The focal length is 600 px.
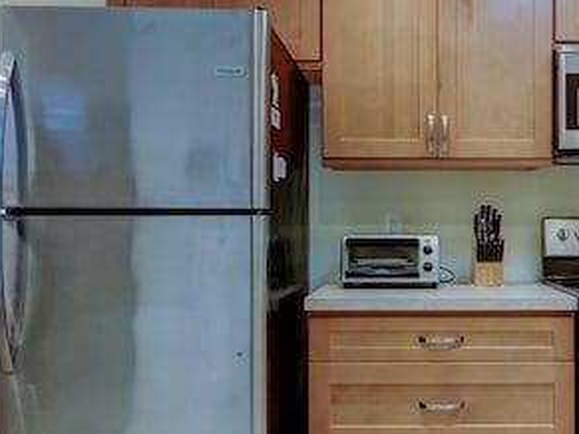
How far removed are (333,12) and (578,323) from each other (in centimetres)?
142

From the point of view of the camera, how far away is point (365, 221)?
8.38 ft

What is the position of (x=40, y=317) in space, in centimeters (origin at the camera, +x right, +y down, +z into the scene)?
(-64, 27, 183)

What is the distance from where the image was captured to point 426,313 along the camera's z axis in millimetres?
1951

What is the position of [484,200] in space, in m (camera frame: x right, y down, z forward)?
(0.83, -0.07, 2.45)

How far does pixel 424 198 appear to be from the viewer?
98.7 inches

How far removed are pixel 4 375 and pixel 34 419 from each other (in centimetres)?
14

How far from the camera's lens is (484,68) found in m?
2.13

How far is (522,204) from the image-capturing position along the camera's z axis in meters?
2.42

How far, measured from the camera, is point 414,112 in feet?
7.18

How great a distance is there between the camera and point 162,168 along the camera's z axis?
176cm

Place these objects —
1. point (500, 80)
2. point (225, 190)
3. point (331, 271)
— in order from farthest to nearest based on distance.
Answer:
point (331, 271)
point (500, 80)
point (225, 190)

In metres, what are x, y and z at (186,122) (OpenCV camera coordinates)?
(-0.27, -0.26, 1.75)

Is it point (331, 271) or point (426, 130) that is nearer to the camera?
point (426, 130)

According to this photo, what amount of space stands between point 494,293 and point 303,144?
3.07 feet

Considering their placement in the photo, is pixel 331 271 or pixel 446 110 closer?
pixel 446 110

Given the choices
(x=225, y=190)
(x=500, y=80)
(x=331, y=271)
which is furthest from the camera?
(x=331, y=271)

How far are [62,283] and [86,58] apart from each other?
0.61 meters

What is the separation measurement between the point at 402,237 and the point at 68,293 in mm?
1102

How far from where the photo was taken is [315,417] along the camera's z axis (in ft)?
6.66

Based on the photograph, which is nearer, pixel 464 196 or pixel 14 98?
pixel 14 98

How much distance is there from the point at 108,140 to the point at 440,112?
3.67ft

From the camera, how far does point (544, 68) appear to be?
6.83 ft
